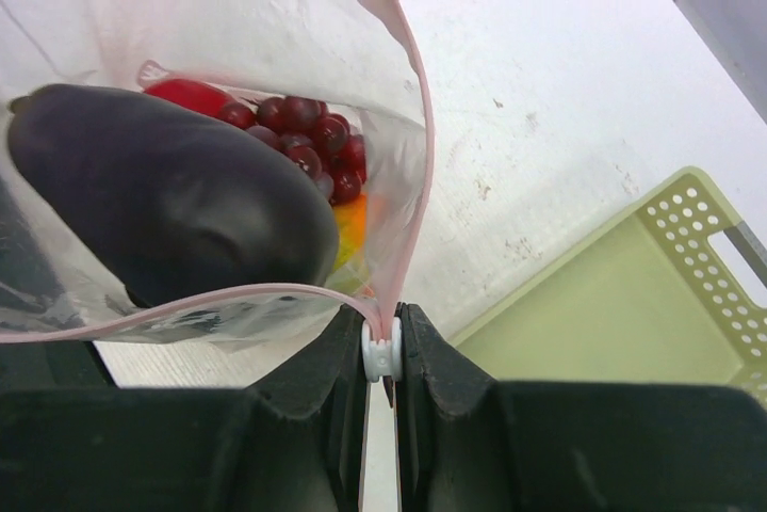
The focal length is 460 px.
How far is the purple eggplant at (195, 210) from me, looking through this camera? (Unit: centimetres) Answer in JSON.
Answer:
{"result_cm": 13.6}
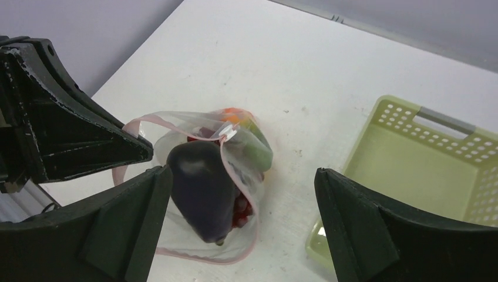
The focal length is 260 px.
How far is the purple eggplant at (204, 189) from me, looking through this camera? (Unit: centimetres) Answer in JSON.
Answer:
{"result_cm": 24.5}
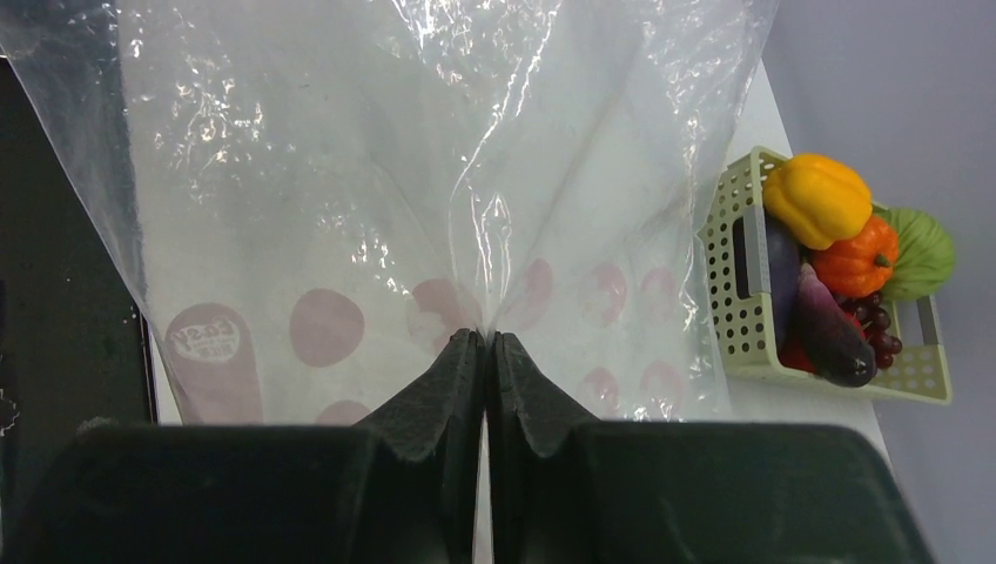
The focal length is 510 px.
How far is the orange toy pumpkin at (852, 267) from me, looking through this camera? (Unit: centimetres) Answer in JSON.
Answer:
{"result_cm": 47.7}
